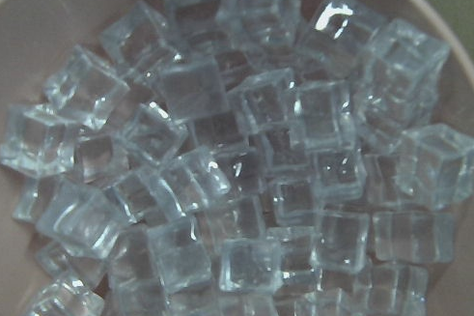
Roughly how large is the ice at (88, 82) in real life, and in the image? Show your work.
Physical size ≈ 2.7 cm
Edge pixels: (65, 116), (104, 60)
Size in pixels = sqrt((104 - 65)^2 + (116 - 60)^2) = 68 px
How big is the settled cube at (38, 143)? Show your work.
Physical size ≈ 2.8 cm
Edge pixels: (31, 176), (47, 106)
Size in pixels = sqrt((47 - 31)^2 + (176 - 106)^2) = 72 px
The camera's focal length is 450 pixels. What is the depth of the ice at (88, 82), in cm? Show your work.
Distance = focal length * physical size / size in pixels = 450 * 2.7 / 68 = 17.9 cm
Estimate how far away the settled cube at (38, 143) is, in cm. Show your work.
Distance = focal length * physical size / size in pixels = 450 * 2.8 / 72 = 17.5 cm
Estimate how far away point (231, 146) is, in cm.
18.7
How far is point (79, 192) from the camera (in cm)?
17.6
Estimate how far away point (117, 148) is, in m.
0.187
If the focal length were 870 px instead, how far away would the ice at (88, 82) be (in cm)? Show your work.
Distance = focal length * physical size / size in pixels = 870 * 2.7 / 68 = 34.5 cm
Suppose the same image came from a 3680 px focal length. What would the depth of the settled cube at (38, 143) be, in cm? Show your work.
Distance = focal length * physical size / size in pixels = 3680 * 2.8 / 72 = 143.1 cm
